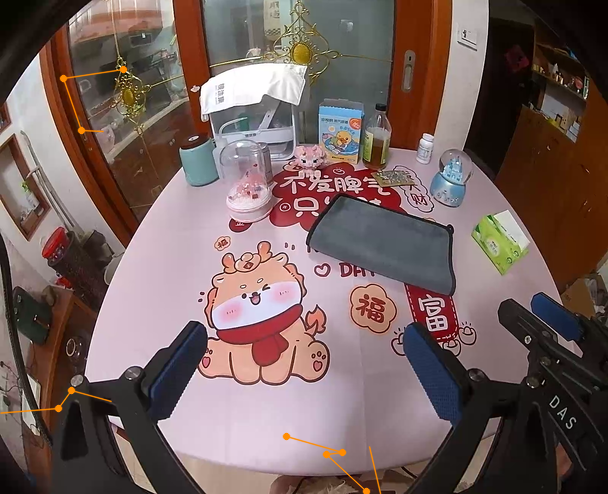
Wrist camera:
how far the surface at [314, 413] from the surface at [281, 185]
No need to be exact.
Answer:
52 centimetres.
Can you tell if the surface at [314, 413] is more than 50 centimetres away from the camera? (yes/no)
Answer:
No.
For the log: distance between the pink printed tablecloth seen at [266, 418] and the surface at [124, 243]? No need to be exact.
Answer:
145 centimetres.
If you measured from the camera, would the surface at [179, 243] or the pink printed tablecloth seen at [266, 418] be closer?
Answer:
The pink printed tablecloth seen at [266, 418].
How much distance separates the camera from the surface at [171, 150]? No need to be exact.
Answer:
84 centimetres.
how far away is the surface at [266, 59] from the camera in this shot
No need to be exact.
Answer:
54 centimetres.
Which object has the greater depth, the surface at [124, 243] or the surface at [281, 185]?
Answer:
The surface at [124, 243].
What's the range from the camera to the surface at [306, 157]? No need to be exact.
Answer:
57 centimetres.
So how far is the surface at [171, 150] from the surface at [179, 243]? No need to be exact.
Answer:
64 centimetres.
